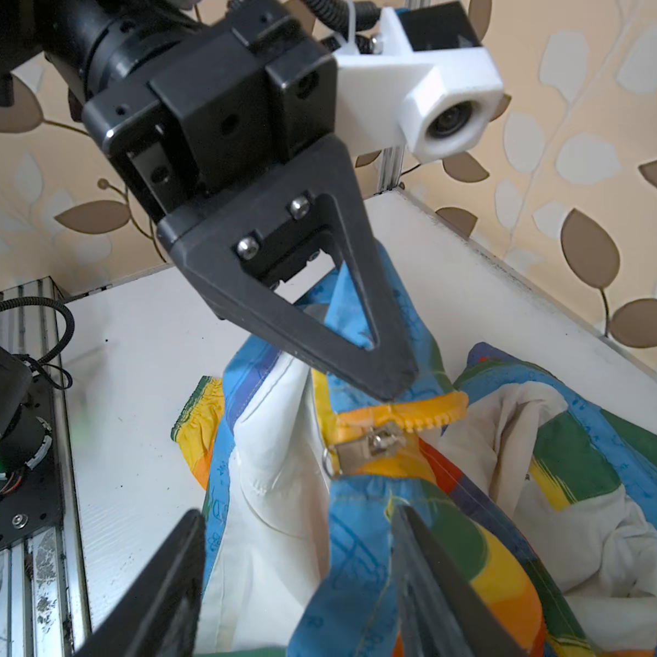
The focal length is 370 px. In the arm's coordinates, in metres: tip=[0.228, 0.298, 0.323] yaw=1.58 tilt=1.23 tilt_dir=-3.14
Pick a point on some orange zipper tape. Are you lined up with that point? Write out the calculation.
Orange zipper tape: at (434, 406)
Spot straight below the gripper: (290, 648)
Error right in the image ≈ 0.049 m
Error up in the image ≈ 0.039 m
Image right, in the arm's axes = (cos(yaw), sin(yaw)) = (cos(1.58), sin(1.58)) = (-0.009, 1.000)
Image up, in the arm's axes = (-sin(yaw), cos(yaw)) = (-1.000, -0.009)
Move = error right · image right + error up · image up = 0.049 · (-0.009, 1.000) + 0.039 · (-1.000, -0.009) = (-0.039, 0.049) m
Goal = tip + move = (0.228, 0.298) + (-0.039, 0.049) = (0.189, 0.347) m
Distance to move = √((-0.039)² + 0.049²) = 0.063 m
Lined up (within 0.02 m)? 0.063 ≥ 0.02, so no
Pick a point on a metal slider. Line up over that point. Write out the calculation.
Metal slider: at (371, 447)
Spot straight below the gripper: (290, 648)
Error right in the image ≈ 0.026 m
Error up in the image ≈ 0.028 m
Image right, in the arm's axes = (cos(yaw), sin(yaw)) = (cos(1.58), sin(1.58)) = (-0.009, 1.000)
Image up, in the arm's axes = (-sin(yaw), cos(yaw)) = (-1.000, -0.009)
Move = error right · image right + error up · image up = 0.026 · (-0.009, 1.000) + 0.028 · (-1.000, -0.009) = (-0.028, 0.026) m
Goal = tip + move = (0.228, 0.298) + (-0.028, 0.026) = (0.200, 0.324) m
Distance to move = √((-0.028)² + 0.026²) = 0.038 m
Lined up before moving (within 0.02 m)? 0.038 ≥ 0.02, so no
